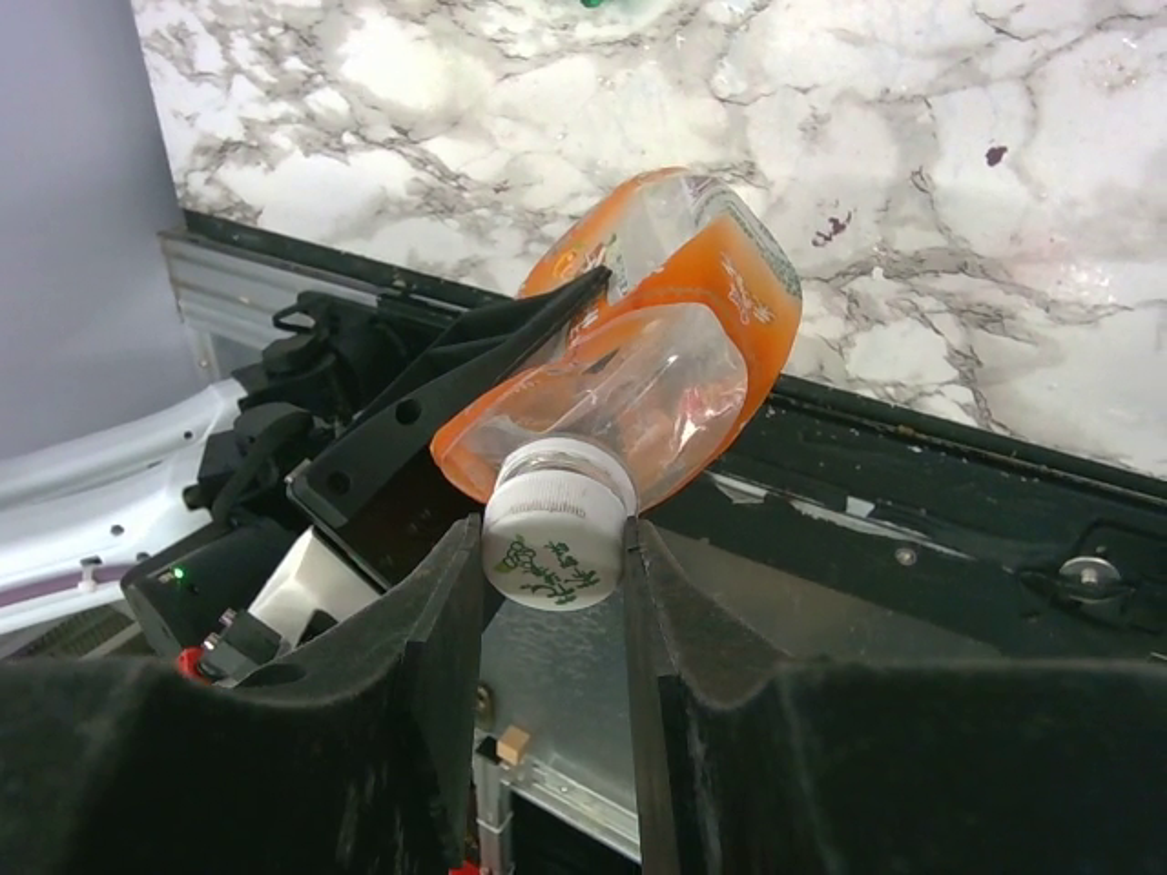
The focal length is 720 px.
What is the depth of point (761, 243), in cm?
19.4
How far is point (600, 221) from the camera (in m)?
0.27
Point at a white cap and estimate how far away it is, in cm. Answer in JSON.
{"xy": [553, 524], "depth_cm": 13.6}
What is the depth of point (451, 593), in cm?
10.2
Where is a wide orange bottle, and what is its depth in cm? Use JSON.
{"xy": [653, 378], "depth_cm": 17.4}
